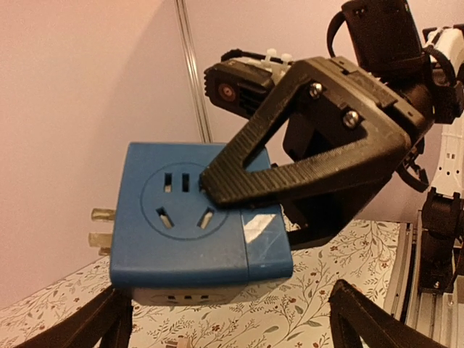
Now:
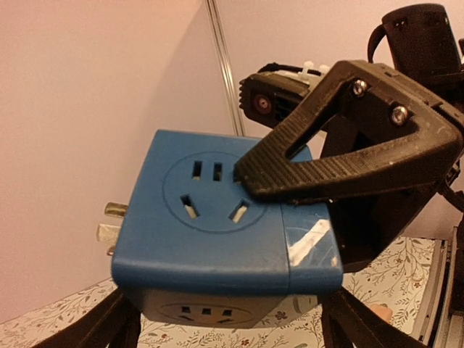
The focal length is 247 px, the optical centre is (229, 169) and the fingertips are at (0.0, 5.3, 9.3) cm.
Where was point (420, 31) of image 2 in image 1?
[380, 18]
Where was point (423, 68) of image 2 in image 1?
[383, 54]
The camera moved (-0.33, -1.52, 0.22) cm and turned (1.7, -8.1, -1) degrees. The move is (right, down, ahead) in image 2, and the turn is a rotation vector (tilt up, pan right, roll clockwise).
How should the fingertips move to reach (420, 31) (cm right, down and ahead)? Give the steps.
In image 1: (380, 18)
Lens distortion: too large to triangulate
Depth by eye ≈ 11.3 cm
Right of the camera ≈ 12.8 cm
Down from the camera ≈ -9.3 cm
From the fingertips = (right, down, depth) - fingertips = (12.8, -9.3, 11.3) - (0.0, 5.3, 9.3) = (12.8, -14.6, 2.0) cm
Is that point where the fingertips would close? no
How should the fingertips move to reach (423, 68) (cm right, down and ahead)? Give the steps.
In image 1: (383, 54)
Lens distortion: too large to triangulate
Depth by eye ≈ 12.3 cm
Right of the camera ≈ 13.1 cm
Down from the camera ≈ -6.9 cm
From the fingertips = (right, down, depth) - fingertips = (13.1, -6.9, 12.3) - (0.0, 5.3, 9.3) = (13.1, -12.2, 3.0) cm
Is that point where the fingertips would close? no
